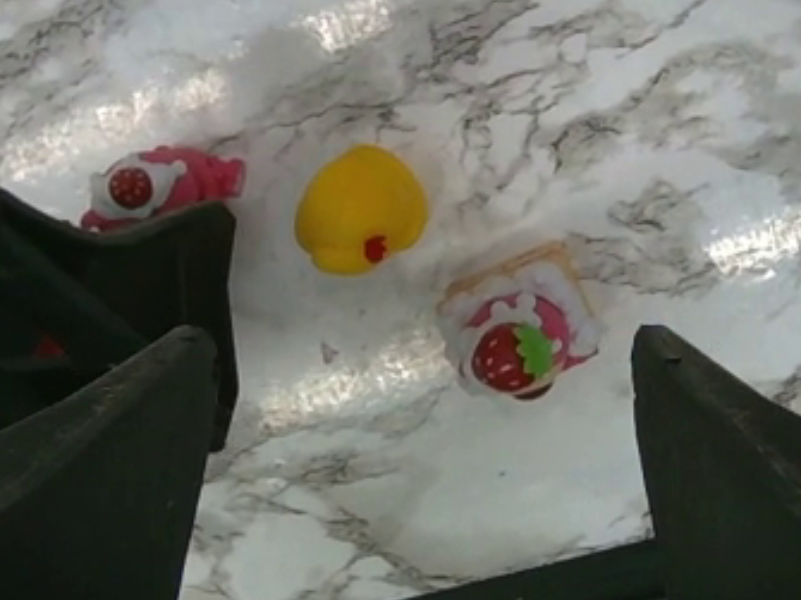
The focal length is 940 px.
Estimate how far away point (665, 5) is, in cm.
32.5
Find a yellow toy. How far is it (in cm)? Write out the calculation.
Location: (364, 209)
Edges: (328, 164), (386, 257)
Size in the image = sqrt((386 - 328)**2 + (257 - 164)**2) = 110 px
True size ~ 3.6 cm
Depth = focal length * true size / size in the image = 940 * 3.6 / 110 = 30.8 cm
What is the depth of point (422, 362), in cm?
36.3
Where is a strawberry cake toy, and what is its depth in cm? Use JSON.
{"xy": [156, 182], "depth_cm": 30.4}
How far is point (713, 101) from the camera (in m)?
0.33
